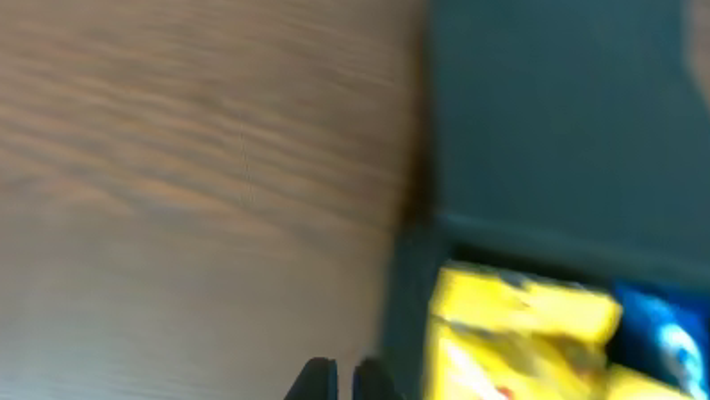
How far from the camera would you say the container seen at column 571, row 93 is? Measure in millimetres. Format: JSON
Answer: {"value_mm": 345}
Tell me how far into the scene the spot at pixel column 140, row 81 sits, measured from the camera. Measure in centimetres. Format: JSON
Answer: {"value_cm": 33}
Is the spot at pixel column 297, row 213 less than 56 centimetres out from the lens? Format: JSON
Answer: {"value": true}
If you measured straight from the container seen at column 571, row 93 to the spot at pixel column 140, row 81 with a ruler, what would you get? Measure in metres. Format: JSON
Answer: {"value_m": 0.25}
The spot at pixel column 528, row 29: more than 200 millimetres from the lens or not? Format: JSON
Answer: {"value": true}
